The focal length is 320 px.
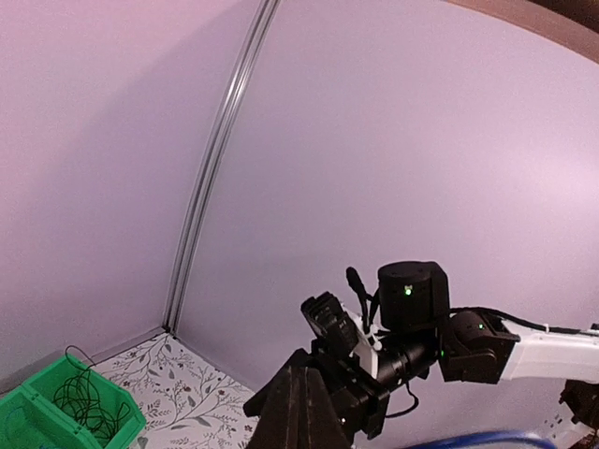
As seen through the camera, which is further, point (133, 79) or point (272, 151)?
point (272, 151)

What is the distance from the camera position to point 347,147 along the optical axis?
1.965ft

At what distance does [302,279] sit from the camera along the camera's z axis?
2.126 feet

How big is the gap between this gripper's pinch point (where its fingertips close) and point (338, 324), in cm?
13.5

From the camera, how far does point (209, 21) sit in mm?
508

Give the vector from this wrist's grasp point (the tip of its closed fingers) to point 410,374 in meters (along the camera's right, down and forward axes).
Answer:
(0.112, 0.100, 0.183)

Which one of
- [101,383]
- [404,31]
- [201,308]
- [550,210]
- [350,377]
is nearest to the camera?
[350,377]

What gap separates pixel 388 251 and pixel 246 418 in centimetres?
44.0

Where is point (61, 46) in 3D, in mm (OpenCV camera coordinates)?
(-307, -227, 294)

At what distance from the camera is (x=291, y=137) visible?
25.10 inches

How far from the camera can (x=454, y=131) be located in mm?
526

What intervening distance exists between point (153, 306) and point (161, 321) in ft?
0.250

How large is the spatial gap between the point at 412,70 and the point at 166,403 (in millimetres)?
801

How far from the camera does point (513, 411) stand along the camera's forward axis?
1.601ft

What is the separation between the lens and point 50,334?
43.6 centimetres

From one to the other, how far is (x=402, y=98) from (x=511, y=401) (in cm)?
66.5

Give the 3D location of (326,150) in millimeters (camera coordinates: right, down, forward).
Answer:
(58, -138, 614)

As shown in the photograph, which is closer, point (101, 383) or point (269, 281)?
point (101, 383)

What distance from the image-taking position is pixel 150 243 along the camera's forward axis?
2.065 ft

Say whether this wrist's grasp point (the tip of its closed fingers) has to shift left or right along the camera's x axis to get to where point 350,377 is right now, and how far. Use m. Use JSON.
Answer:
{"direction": "right", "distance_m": 0.046}

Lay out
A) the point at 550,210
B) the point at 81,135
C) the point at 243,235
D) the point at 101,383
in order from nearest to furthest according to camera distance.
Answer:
the point at 81,135 < the point at 101,383 < the point at 550,210 < the point at 243,235

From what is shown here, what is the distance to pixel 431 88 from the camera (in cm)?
53.3

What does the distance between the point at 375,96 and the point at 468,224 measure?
299mm

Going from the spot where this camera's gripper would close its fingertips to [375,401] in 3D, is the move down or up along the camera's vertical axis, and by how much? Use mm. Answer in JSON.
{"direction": "down", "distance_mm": 98}

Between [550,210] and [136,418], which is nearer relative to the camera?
[136,418]

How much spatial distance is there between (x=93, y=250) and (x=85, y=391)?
256mm

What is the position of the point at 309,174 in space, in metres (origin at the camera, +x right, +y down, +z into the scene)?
(0.026, -0.091, 0.629)
